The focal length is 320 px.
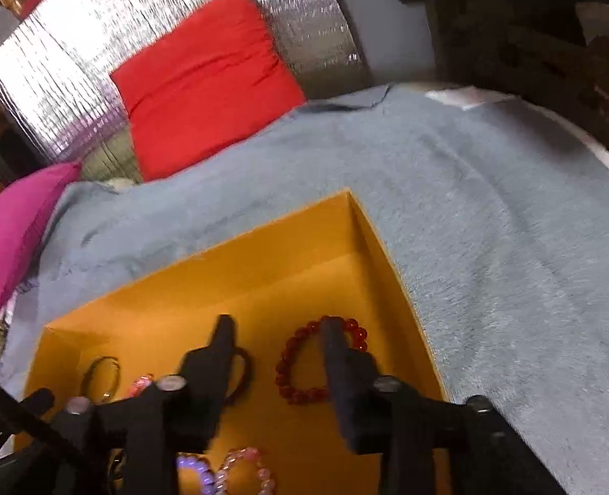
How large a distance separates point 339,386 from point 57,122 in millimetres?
1021

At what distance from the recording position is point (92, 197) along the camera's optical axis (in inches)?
20.07

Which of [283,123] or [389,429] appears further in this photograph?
[283,123]

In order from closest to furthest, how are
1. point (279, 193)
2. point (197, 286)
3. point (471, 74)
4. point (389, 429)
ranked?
1. point (389, 429)
2. point (197, 286)
3. point (279, 193)
4. point (471, 74)

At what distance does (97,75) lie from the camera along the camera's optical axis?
0.620 metres

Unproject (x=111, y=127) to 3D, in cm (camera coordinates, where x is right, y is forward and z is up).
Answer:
(-54.9, 74.1, 34.7)

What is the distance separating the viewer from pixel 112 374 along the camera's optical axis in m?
0.258

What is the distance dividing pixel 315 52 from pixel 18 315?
912 mm

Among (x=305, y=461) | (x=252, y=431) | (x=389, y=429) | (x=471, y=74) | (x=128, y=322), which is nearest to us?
(x=389, y=429)

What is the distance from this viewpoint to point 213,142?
57.9cm

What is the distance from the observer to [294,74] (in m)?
0.732

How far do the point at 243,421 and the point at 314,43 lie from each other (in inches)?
31.24

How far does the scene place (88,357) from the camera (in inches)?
11.40

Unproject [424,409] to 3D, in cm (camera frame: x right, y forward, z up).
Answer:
(3.3, 7.3, -4.4)

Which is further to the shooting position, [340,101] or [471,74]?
[471,74]

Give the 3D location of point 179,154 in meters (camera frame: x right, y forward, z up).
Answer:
(-0.252, 0.589, 0.191)

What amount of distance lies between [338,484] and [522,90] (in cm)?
78.7

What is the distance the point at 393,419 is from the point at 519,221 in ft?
0.680

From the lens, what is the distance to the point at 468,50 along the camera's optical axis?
61.8 centimetres

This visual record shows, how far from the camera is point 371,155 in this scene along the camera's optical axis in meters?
0.331

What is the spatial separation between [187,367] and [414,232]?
0.202m

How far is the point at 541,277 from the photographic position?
17.2 cm

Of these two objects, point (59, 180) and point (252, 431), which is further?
point (59, 180)
